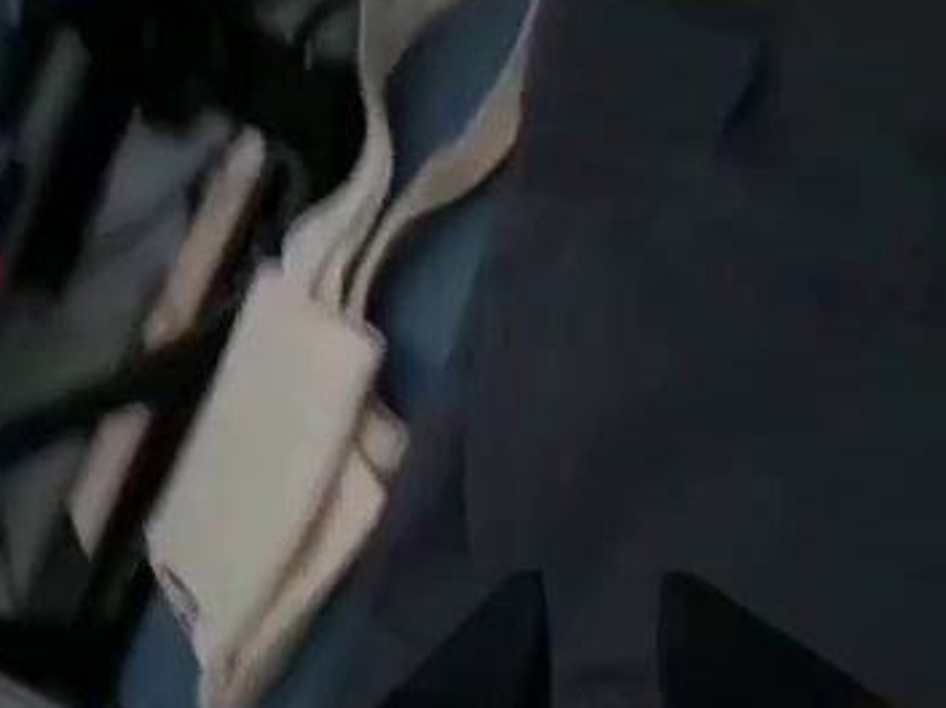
### How big is the sideways gap from the hand to the grey cloth near (920, 349), and which way, in meters? Use signs: + is left.
-0.097

### Distance the end effector must still advance to draw level with the grey cloth near (920, 349), in meters?
0.132

